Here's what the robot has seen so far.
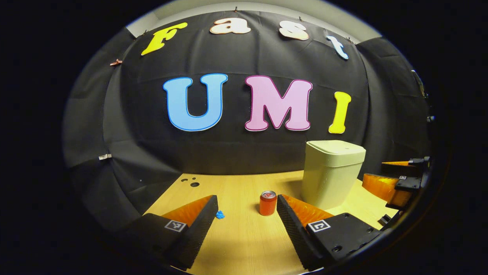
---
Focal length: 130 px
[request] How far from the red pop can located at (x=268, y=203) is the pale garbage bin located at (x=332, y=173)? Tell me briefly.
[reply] Looks like 24.9 cm.
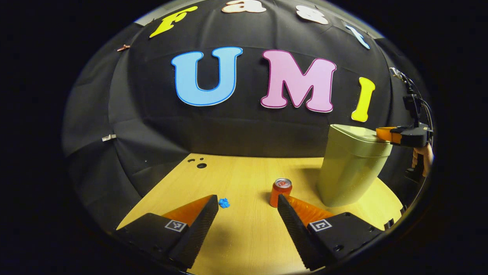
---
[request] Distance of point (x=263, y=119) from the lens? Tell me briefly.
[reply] Looks like 56.9 cm.
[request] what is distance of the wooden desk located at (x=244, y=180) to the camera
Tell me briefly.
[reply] 51.3 cm or so.
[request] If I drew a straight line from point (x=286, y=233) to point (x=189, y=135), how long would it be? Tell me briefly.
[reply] Around 66.8 cm.
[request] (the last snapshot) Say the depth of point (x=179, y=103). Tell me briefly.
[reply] It's roughly 54.6 cm from the lens.
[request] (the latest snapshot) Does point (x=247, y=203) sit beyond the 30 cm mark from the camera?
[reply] yes
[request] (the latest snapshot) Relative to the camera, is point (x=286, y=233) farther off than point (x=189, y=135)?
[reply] no
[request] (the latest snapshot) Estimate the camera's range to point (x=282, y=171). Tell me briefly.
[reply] 57.8 cm from the camera.
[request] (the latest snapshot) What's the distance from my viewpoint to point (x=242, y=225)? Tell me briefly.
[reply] The camera is 28.4 cm from point (x=242, y=225).
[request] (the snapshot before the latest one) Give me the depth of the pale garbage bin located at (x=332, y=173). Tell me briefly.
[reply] 30.5 cm or so.
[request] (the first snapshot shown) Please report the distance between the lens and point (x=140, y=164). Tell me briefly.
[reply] It's roughly 57.6 cm from the lens.
